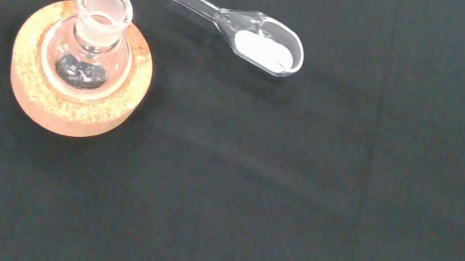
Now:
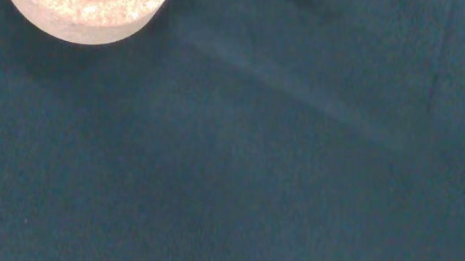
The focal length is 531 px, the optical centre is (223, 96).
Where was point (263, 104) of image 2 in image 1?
[226, 178]
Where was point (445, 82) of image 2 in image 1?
[380, 152]
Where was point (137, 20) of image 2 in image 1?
[119, 117]
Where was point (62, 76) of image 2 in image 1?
[60, 163]
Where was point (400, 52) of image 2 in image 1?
[339, 129]
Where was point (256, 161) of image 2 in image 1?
[220, 227]
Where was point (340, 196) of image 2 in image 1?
[294, 254]
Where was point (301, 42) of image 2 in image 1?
[256, 125]
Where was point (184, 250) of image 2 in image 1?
out of view
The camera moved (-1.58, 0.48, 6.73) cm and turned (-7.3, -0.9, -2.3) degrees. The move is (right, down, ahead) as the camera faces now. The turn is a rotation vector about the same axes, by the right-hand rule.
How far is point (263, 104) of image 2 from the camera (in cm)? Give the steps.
Match in image 1: (226, 178)
Lens distortion: small
With the camera's turn undone = (226, 178) rotated by (7.3, 0.9, 2.3) degrees = (232, 110)
Parallax in x = 232 − 263 = -31 px
Pixels from centre = 232 − 223 = 9 px
Depth = (focal length × move right − pixels from centre × move ahead) ÷ parallax = (531 × (-1.58) − 9 × 6.73) ÷ (-31) = (-838.98 − 60.57) ÷ (-31) = -899.55 ÷ (-31) = 29.0 cm
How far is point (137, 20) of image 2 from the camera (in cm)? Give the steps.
Match in image 1: (119, 117)
Lens distortion: small
With the camera's turn undone = (119, 117) rotated by (7.3, 0.9, 2.3) degrees = (128, 45)
Parallax in y = 45 − 20 = 25 px
Pixels from centre = 45 − 96 = -51 px
Depth = (focal length × move down − pixels from centre × move ahead) ÷ parallax = (531 × 0.48 − (-51) × 6.73) ÷ 25 = (254.88 − (-343.23)) ÷ 25 = 598.11 ÷ 25 = 23.9 cm
